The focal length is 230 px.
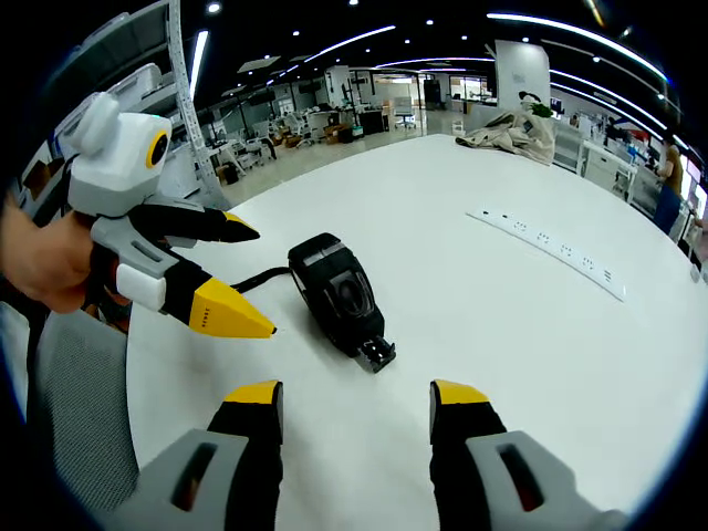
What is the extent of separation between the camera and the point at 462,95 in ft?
13.537

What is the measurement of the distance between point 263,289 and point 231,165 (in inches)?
179.45

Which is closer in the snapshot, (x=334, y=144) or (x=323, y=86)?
(x=334, y=144)

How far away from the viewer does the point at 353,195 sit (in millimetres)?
432

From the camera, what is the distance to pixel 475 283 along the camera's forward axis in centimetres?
23.1

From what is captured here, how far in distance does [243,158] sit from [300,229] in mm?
4674

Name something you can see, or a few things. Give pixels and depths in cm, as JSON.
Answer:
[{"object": "black tape measure", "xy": [337, 291], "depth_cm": 15.9}, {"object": "table", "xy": [497, 333], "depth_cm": 18.4}]

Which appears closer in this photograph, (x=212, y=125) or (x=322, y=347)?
(x=322, y=347)

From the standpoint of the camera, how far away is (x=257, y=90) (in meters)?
4.030

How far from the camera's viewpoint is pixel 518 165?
51.1 centimetres

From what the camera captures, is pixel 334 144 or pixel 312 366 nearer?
pixel 312 366

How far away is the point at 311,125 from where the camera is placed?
165.35 inches

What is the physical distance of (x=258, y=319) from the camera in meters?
0.114

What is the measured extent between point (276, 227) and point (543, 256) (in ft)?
1.393

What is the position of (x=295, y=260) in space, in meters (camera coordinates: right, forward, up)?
(-0.048, 0.177, 0.010)

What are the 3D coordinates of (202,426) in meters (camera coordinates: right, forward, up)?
(-0.146, 0.148, -0.144)

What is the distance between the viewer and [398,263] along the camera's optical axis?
27.2cm

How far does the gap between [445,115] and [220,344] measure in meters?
6.038
